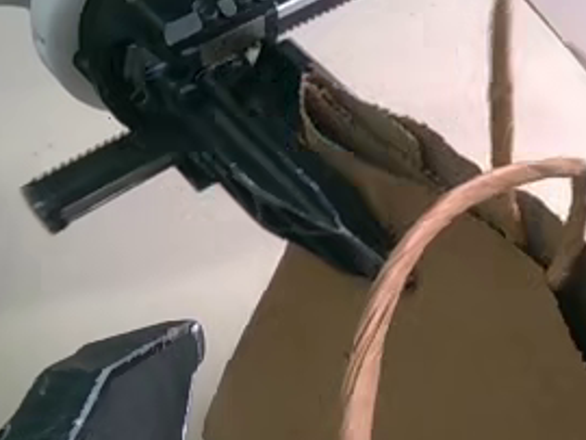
**What's the depth to the surface at (x=129, y=438)? Roughly is fine.**
8 centimetres

**Depth reading at the surface at (x=344, y=187)? Roughly is fine.**
19 centimetres

**What is the depth value of the surface at (x=563, y=224)? Roughly is fine.**
14 centimetres

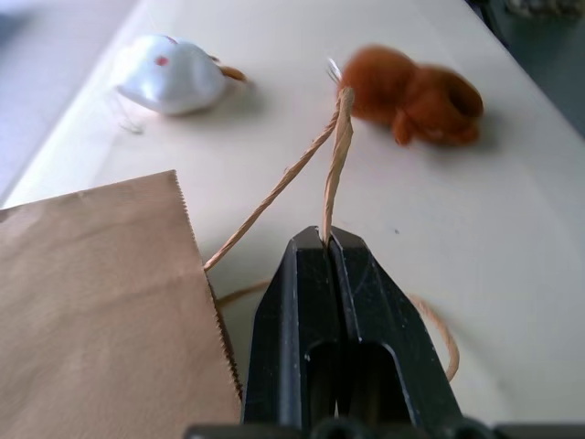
**What's the depth to the surface at (x=289, y=261)? Roughly is fine.**
8 centimetres

**Depth reading at the surface at (x=176, y=257)? Roughly is fine.**
15 centimetres

**What is the depth value of the surface at (x=83, y=265)? Roughly is fine.**
15 centimetres

